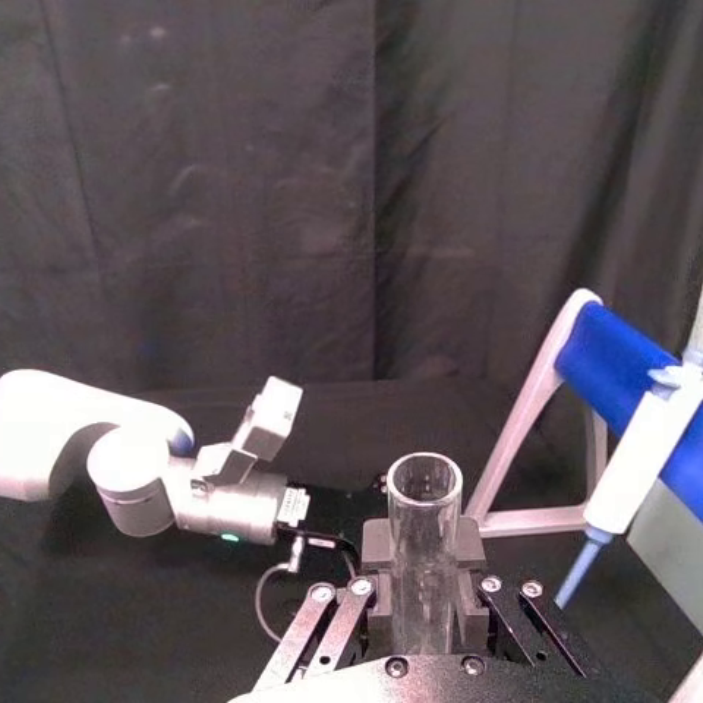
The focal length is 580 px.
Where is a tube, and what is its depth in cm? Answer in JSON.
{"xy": [425, 482], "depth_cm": 16.7}
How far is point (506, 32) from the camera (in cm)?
72.1
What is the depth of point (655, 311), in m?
0.86
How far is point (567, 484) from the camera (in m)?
0.71
